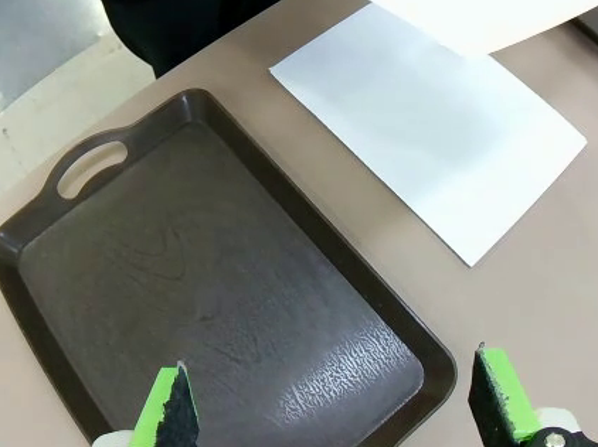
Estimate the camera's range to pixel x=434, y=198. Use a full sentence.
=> Looking through the camera, pixel x=434, y=198 is about 48.6 cm away.
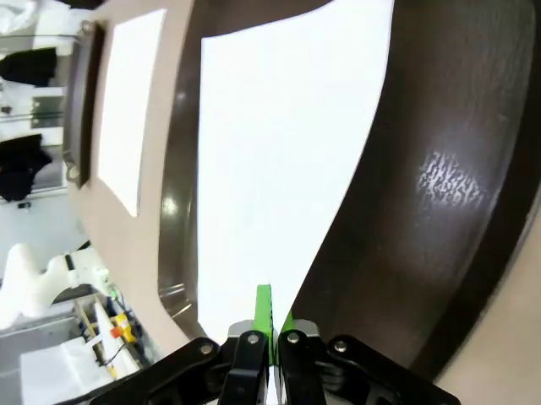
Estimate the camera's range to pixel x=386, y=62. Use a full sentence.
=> Looking through the camera, pixel x=386, y=62 is about 14.9 cm away.
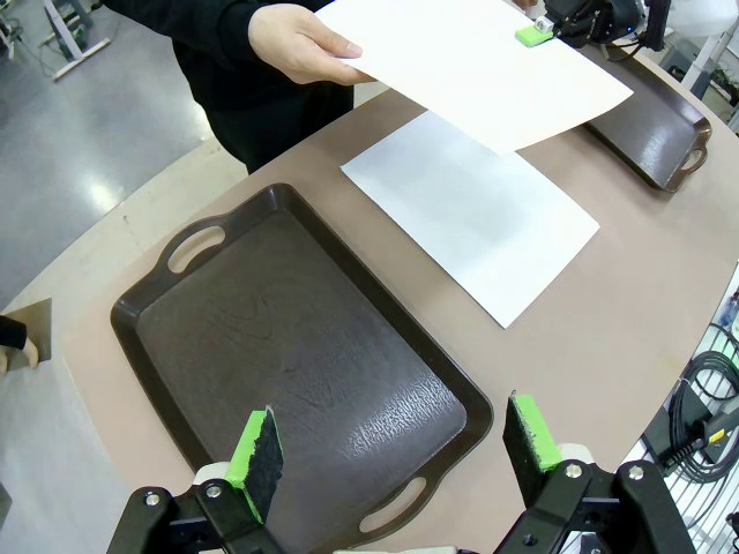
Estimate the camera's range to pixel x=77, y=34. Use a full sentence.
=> Looking through the camera, pixel x=77, y=34 is about 221.1 cm away.
